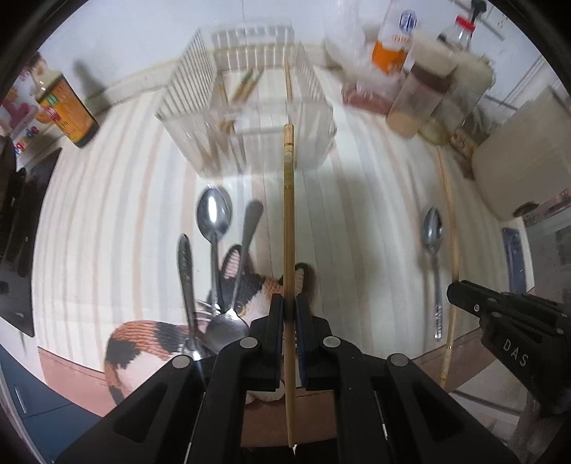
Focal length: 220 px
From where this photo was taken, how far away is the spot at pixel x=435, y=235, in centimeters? Maybe 21.9 centimeters.
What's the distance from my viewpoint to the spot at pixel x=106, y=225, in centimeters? Depth: 21.2 centimeters.
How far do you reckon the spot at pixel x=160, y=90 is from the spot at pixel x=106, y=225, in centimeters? My estimate is 26.8 centimeters.
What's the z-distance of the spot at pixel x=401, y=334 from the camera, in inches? The depth is 7.9 inches.
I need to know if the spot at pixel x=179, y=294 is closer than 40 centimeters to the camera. yep
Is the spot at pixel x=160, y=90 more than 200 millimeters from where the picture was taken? yep
